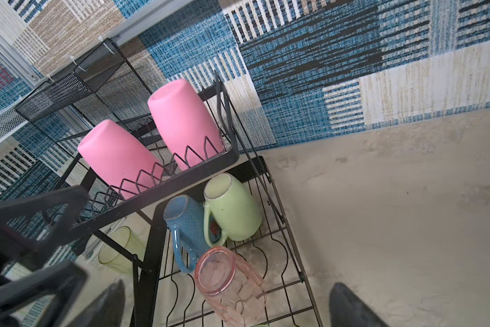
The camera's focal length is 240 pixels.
What is the distance that the fingertips are from the pale-green mug seen at [231, 206], in inches?
12.0 inches
In this image, how far are the gripper's fingertips from the blue mug seen at [183, 213], in inches?
12.8 inches
